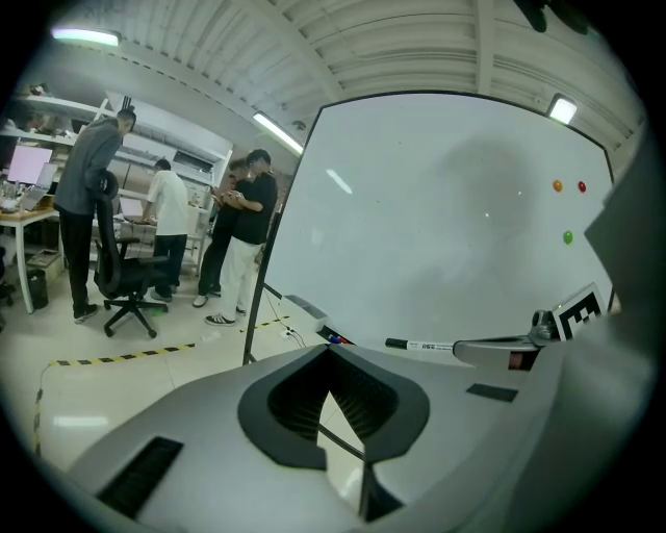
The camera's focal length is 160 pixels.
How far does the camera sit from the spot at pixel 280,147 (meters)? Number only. 2.923
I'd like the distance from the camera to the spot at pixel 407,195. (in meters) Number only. 0.378
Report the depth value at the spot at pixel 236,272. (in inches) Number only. 51.9
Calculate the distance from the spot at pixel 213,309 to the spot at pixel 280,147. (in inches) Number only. 134.8
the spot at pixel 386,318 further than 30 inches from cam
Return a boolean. False
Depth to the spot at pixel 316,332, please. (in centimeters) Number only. 44.3
